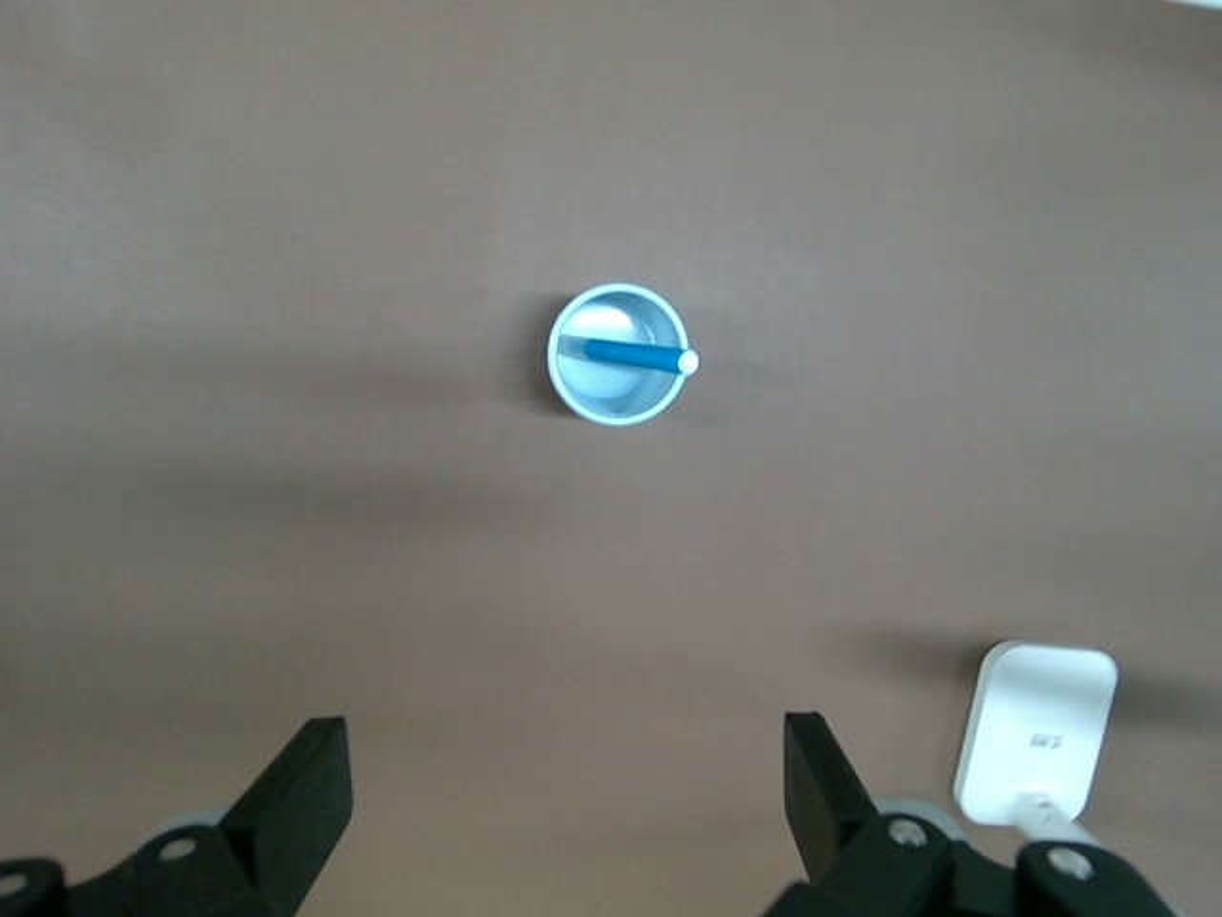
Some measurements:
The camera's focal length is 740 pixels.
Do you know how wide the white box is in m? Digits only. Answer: 0.128
